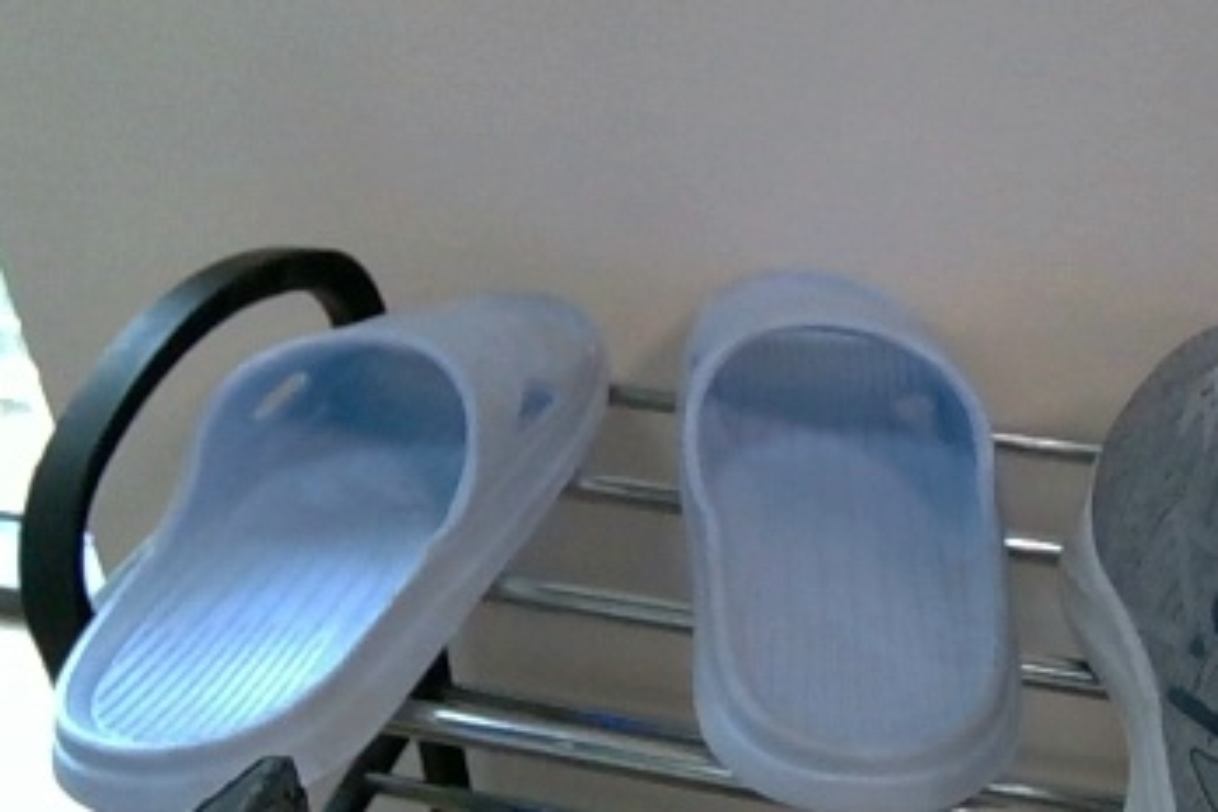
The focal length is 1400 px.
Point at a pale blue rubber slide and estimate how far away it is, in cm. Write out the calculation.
Position in the image: (852, 607)
Edge pixels: (692, 554), (999, 533)
Apparent size = sqrt((999 - 692)**2 + (554 - 533)**2) = 308 px
Physical size ~ 8.9 cm
Depth = focal length * physical size / apparent size = 1400 * 8.9 / 308 = 40.5 cm
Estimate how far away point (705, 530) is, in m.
0.385
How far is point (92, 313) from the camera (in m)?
0.592
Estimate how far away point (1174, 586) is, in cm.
29.8
